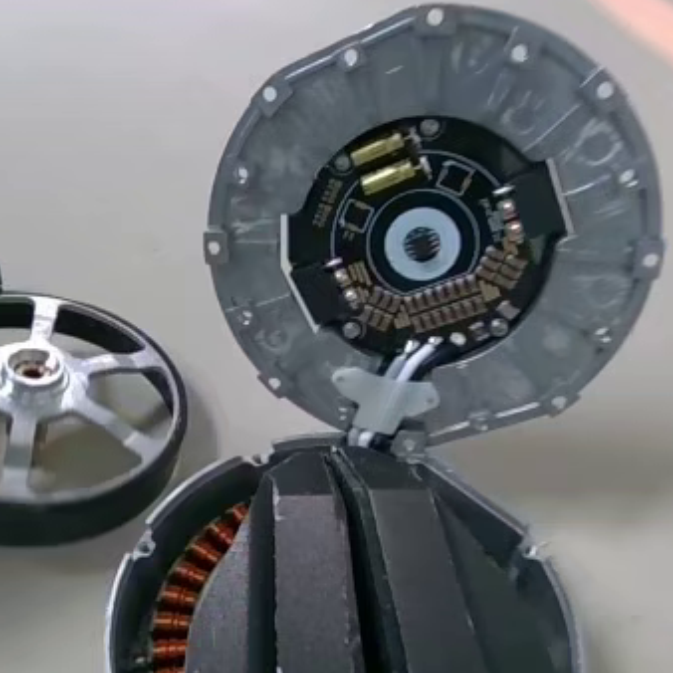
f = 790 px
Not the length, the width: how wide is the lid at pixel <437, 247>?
9.0 cm
